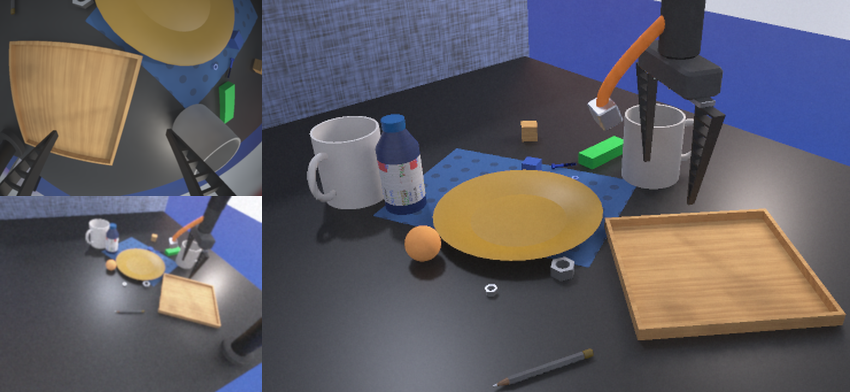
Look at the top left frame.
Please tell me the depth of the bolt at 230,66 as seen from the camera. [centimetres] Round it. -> 17 cm
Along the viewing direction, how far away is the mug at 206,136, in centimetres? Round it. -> 13 cm
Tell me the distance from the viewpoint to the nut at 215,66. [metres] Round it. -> 0.17 m
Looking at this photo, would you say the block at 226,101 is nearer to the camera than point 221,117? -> yep
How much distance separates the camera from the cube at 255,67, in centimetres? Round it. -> 17 cm
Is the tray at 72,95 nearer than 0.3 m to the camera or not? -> yep
